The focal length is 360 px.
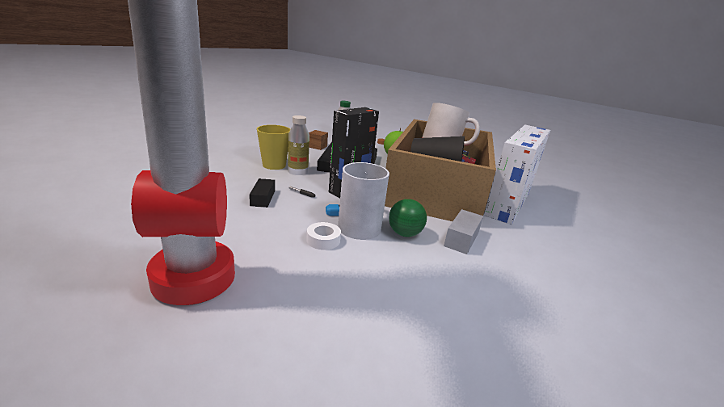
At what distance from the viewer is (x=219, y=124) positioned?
1140 millimetres

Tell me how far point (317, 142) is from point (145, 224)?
0.657 m

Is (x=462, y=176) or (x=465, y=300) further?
(x=462, y=176)

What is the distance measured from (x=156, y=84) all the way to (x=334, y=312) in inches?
12.69

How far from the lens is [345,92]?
6.237 feet

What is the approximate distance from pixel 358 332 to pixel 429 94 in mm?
1937

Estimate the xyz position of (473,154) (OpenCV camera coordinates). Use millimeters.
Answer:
(288, -127, 931)

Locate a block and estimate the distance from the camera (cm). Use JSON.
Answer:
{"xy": [318, 140], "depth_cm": 100.8}

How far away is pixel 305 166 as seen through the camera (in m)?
0.839

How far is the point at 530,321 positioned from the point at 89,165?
0.895m

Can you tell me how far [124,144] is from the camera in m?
0.901

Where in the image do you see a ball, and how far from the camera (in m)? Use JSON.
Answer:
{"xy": [407, 217], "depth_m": 0.600}

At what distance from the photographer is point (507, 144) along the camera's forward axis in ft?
2.219

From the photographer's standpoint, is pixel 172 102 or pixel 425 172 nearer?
pixel 172 102

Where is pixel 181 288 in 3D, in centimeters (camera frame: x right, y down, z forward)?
(-21.3, 10.1, 42.4)

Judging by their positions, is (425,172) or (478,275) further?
(425,172)

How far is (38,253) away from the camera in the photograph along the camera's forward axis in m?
0.499

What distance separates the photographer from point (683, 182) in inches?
42.83

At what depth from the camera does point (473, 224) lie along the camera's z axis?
628 mm

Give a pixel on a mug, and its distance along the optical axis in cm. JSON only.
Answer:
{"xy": [362, 199], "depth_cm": 58.2}
